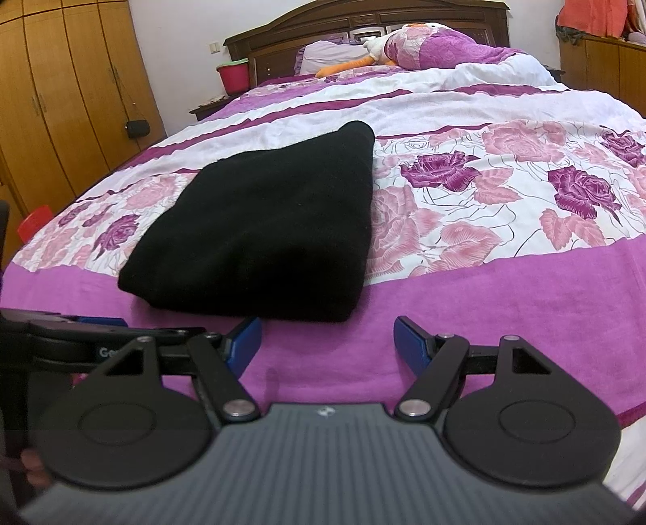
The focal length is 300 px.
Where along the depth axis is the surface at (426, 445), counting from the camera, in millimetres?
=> 45 millimetres
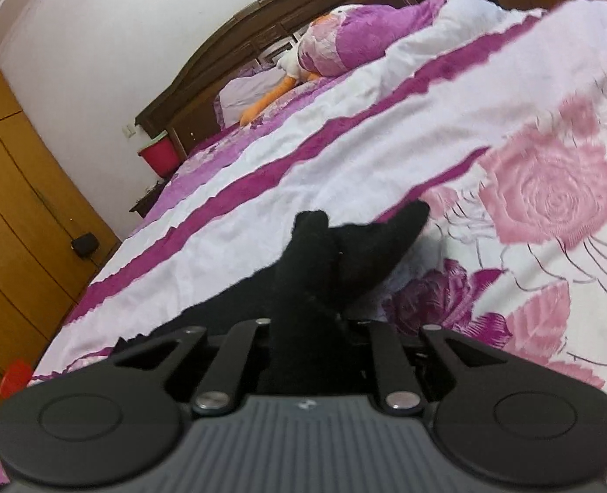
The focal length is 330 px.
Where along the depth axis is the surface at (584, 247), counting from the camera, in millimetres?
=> 125 millimetres
